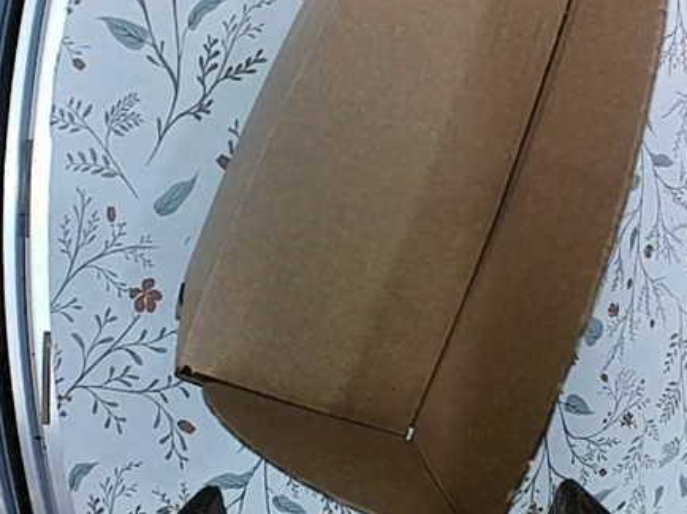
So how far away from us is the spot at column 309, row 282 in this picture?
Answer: 12.2 cm.
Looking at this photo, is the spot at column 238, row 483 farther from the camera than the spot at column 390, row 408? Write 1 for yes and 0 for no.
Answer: 1
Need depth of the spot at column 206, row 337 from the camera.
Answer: 11.7 cm.
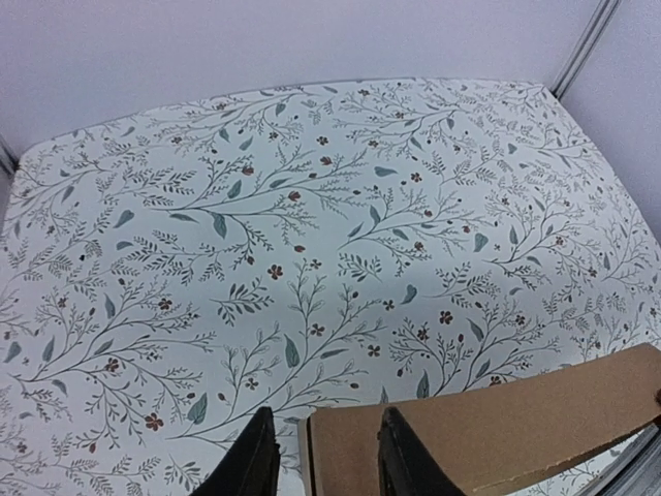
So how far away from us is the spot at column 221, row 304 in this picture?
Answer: 35.8 cm.
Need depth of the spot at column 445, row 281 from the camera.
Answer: 39.9 cm.
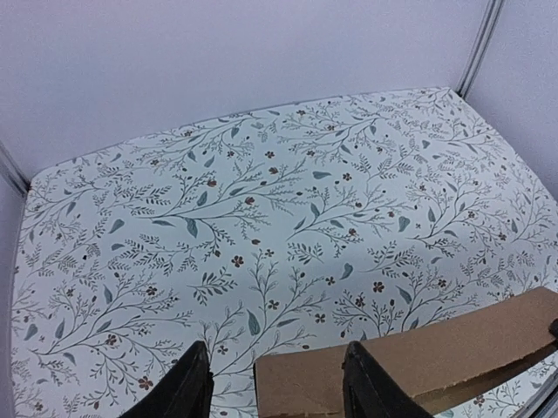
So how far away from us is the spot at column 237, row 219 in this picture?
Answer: 44.6 cm.
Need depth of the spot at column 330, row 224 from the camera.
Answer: 44.2 cm.
